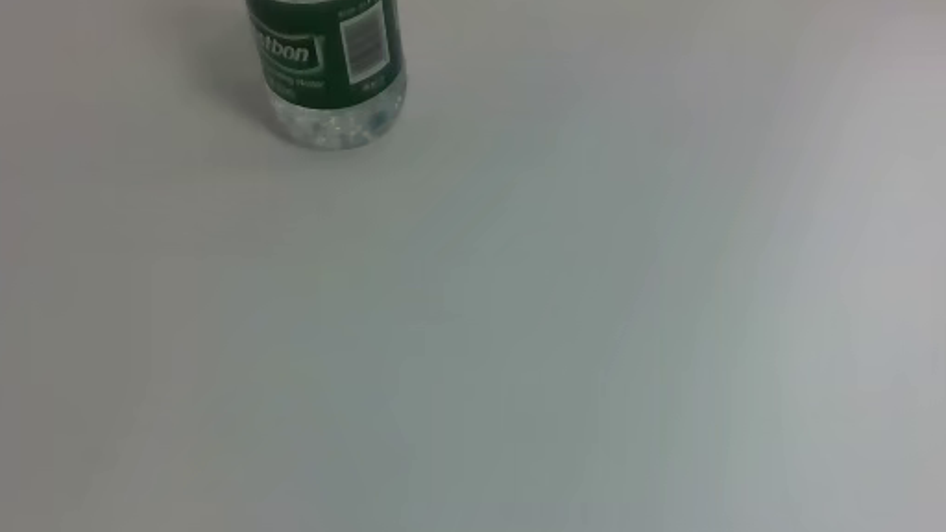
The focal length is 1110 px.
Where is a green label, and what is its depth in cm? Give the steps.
Pixel: (320, 48)
Endpoints: (259, 55), (397, 30)
Apparent size = √((397 - 259)² + (55 - 30)²) = 140 px
Actual size ≈ 5.7 cm
Depth = focal length × actual size / apparent size = 1110 × 5.7 / 140 = 45.2 cm
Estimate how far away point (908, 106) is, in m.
0.502
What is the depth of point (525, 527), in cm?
37.4
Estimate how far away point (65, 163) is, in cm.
47.1
